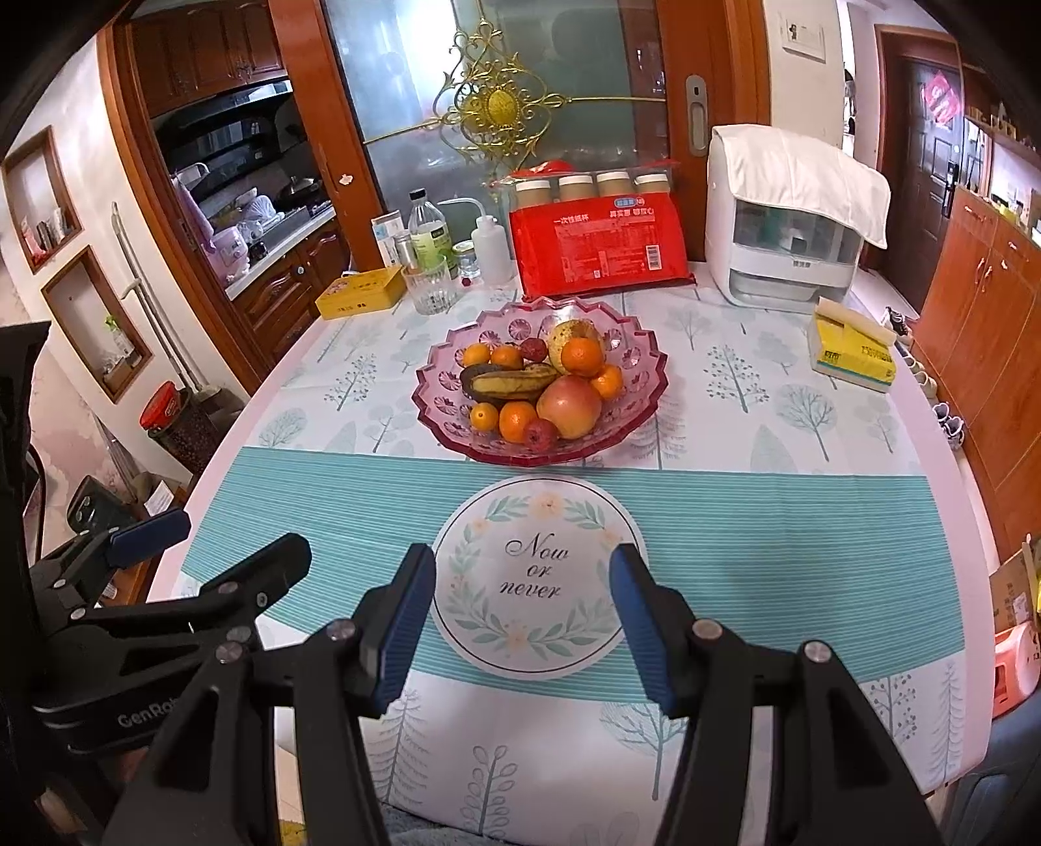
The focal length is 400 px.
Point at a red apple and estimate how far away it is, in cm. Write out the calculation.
Location: (569, 403)
Opposite edges: (549, 385), (593, 428)
Span in the image = sqrt((593 - 549)^2 + (428 - 385)^2) = 62 px
Physical span: about 6.2 cm
Depth = focal length * physical span / span in the image = 400 * 6.2 / 62 = 40.0 cm
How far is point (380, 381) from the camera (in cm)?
56.7
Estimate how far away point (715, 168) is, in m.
0.443
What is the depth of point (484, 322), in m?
0.508
